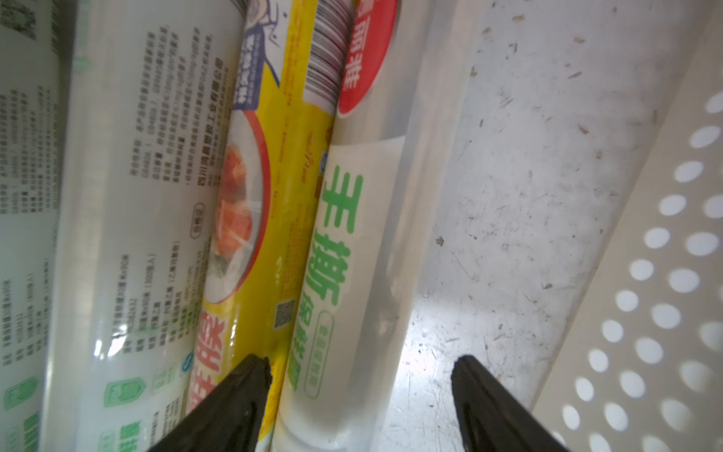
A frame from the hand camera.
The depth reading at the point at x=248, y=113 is 8.9 cm.
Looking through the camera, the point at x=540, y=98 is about 12.8 cm away.
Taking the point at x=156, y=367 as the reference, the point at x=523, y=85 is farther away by 2.8 cm.
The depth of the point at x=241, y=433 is 8.1 cm.
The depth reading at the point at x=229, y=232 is 9.3 cm.
